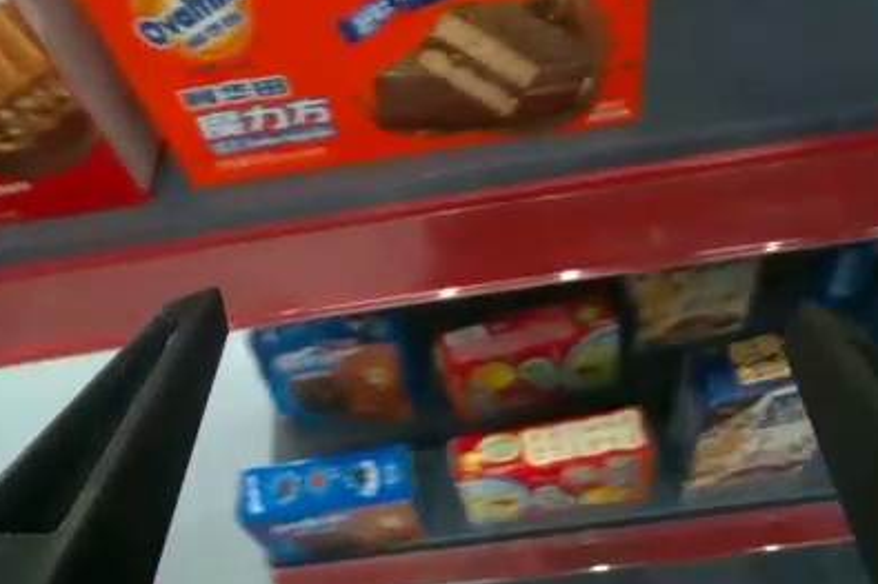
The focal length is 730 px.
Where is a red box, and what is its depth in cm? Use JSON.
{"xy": [532, 471], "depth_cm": 58.4}
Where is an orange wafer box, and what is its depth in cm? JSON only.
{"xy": [310, 63], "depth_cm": 26.2}
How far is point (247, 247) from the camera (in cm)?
29.9
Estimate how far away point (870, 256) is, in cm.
57.3
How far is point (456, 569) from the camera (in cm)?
65.3
